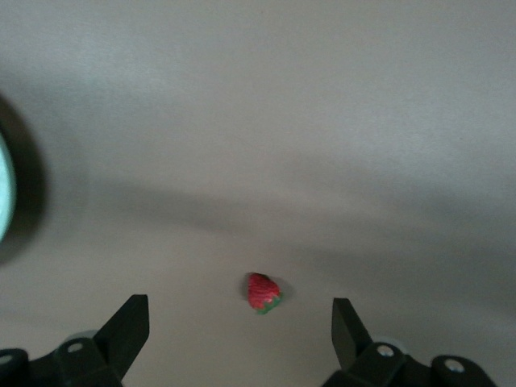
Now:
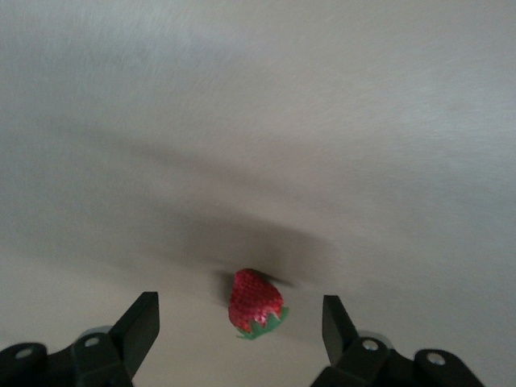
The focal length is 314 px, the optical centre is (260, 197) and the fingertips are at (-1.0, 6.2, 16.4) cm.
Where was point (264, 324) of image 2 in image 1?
[271, 303]
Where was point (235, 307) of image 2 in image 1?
[251, 297]
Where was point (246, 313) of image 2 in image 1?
[259, 297]
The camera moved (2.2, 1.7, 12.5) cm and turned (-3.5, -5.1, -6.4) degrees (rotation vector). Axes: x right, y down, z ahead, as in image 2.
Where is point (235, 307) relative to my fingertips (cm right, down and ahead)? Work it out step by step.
Match in image 1: (251, 297)
Lens distortion: small
Corrected for the turn = (251, 297) rotated by (3.5, 5.1, 6.4) degrees = (269, 276)
Shift in x = 269 - 235 = 34 px
Pixels from centre = 269 - 260 = 9 px
Depth = (focal length * move right - pixels from centre * move ahead) / shift = (314 * 2.2 - 9 * 12.5) / 34 = (690.8 - 112.5) / 34 = 578.3 / 34 = 17.0 cm
Right of the camera = (x - centre x) * depth / focal length = (235 - 260) * 17.0 / 314 = -1.4 cm
Down from the camera = (y - centre y) * depth / focal length = (307 - 197) * 17.0 / 314 = 6.0 cm
From the fingertips = (right, down, depth) - fingertips = (-1.4, 6.0, 17.0) - (-1.0, 6.2, 16.4) = (-0.4, -0.2, 0.6) cm
Would closing now pinch that exact spot? maybe
